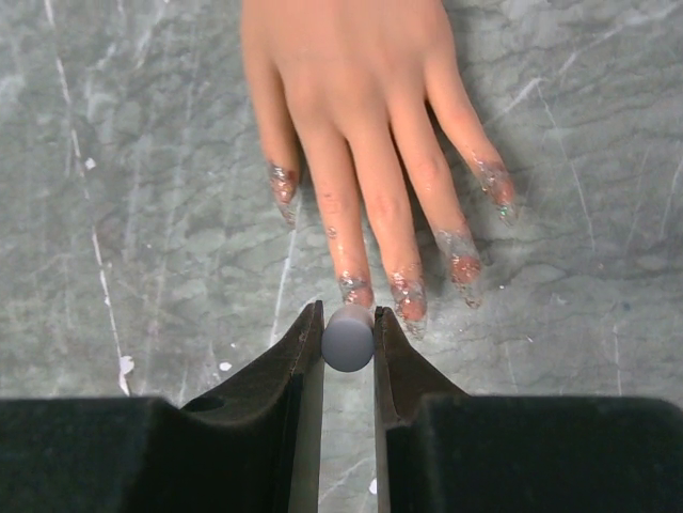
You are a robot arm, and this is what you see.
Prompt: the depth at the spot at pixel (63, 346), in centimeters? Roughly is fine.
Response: ~33 cm

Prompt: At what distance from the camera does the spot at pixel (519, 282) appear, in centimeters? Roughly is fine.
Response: ~19 cm

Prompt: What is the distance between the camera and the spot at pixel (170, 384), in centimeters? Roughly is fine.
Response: ~29 cm

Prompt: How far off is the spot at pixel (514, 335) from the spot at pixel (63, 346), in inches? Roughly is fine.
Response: ~12 in

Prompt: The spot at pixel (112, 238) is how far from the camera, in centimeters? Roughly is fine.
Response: ~29 cm

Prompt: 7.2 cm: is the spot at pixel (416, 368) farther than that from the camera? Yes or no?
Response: yes

